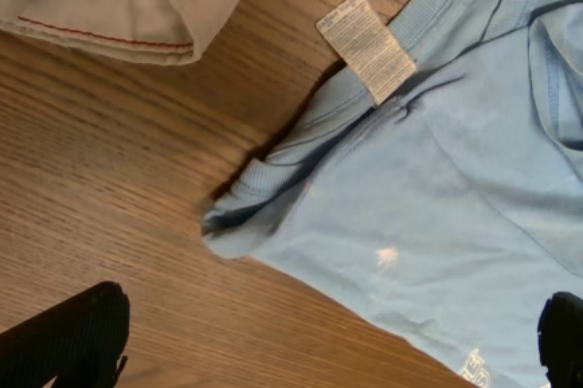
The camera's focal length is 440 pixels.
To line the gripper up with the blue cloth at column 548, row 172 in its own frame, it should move 12.4 centimeters right and 4.9 centimeters down.
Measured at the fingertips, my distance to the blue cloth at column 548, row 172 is 20.2 centimeters.
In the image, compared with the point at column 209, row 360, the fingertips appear higher.
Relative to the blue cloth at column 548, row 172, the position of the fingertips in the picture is lower.
